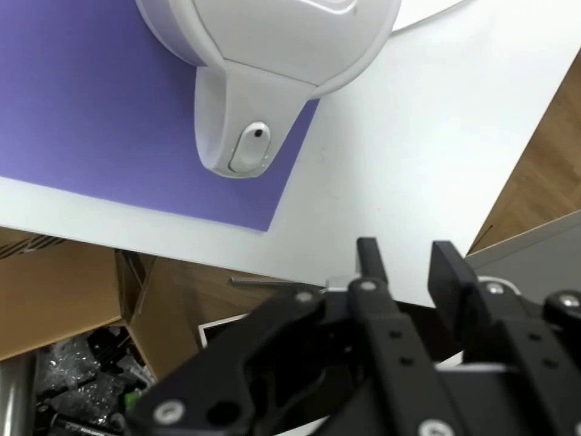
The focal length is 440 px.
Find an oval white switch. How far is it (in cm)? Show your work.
Pixel: (256, 135)
Endpoints: (237, 143), (265, 153)
Span in pixels = sqrt((265 - 237)^2 + (153 - 143)^2) = 30 px
Physical span ≈ 1.6 cm
Distance from the camera = focal length * physical span / span in pixels = 440 * 1.6 / 30 = 23.5 cm
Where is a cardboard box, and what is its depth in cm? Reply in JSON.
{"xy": [19, 301], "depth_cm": 74.1}
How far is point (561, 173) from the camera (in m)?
1.739
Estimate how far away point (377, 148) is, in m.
0.482
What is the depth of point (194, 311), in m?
1.298
